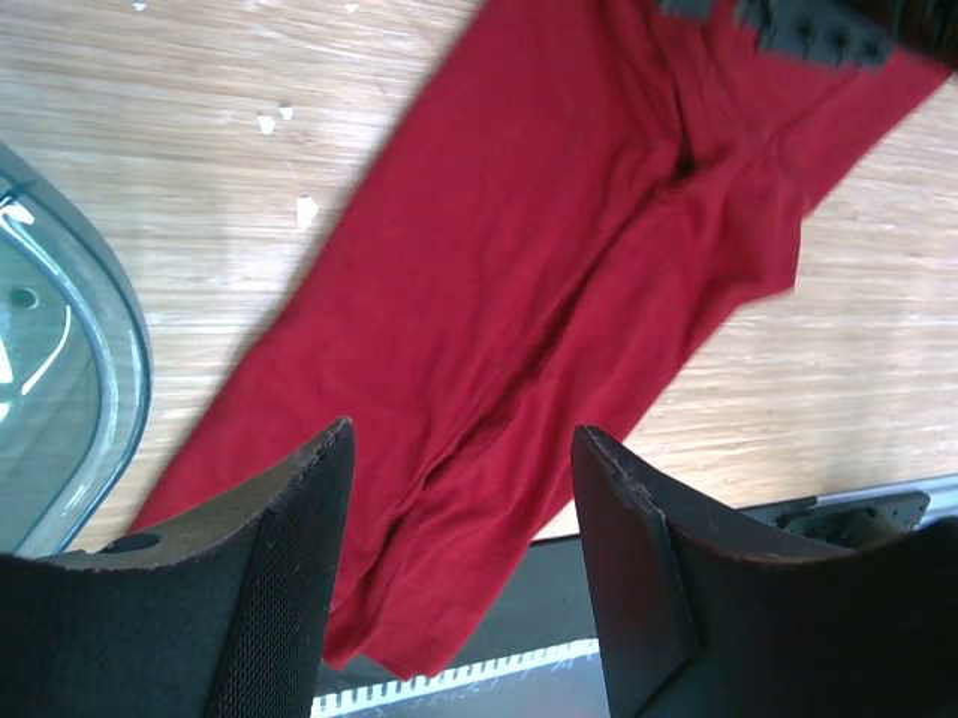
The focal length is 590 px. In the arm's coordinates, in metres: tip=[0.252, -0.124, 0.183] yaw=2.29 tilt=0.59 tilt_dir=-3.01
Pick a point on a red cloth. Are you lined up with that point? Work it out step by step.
Red cloth: pixel (600, 180)
Spot straight below the gripper: (350, 277)
Gap right in the picture ≈ 0.138 m
Gap up in the picture ≈ 0.044 m
Picture right, in the arm's axes = (cos(yaw), sin(yaw)) = (cos(2.29), sin(2.29)) = (-0.659, 0.752)
Picture up, in the arm's axes = (-sin(yaw), cos(yaw)) = (-0.752, -0.659)
Move = gap right × picture right + gap up × picture up = 0.138 × (-0.659, 0.752) + 0.044 × (-0.752, -0.659) = (-0.124, 0.075) m
New position = tip + move = (0.252, -0.124) + (-0.124, 0.075) = (0.128, -0.049) m
Length of the move = √((-0.124)² + 0.075²) = 0.145 m
Lined up (within 0.02 m)? 0.145 ≥ 0.02, so no
